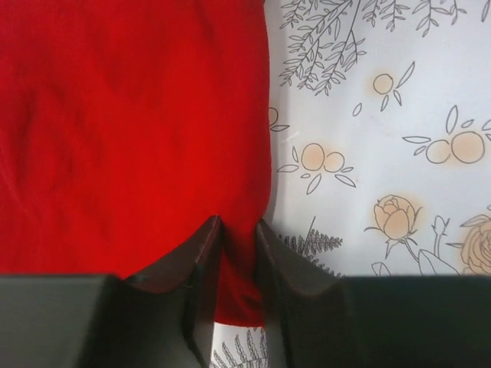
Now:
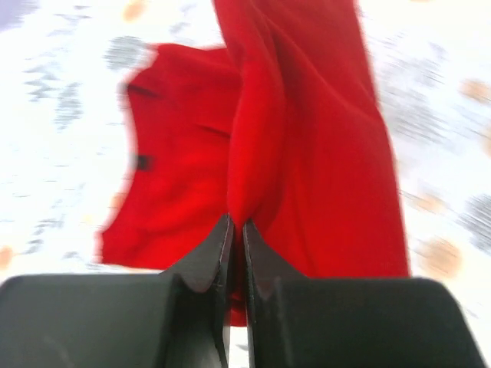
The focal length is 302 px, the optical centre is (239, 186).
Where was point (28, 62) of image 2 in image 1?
out of view
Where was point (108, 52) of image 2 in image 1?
out of view
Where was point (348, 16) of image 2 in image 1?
out of view
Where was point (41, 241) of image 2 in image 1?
out of view
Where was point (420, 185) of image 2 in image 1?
[430, 115]
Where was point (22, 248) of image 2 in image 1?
out of view
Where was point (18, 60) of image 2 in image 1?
out of view
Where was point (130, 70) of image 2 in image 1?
out of view
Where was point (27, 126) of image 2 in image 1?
out of view
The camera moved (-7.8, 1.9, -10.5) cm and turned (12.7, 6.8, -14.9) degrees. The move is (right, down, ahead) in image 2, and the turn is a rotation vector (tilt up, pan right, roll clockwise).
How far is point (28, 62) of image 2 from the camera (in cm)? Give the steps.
Match in image 1: out of view, so can't triangulate
Estimated depth ≈ 38.8 cm
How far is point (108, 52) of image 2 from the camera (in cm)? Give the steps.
Match in image 1: out of view, so can't triangulate
Estimated depth ≈ 35.7 cm
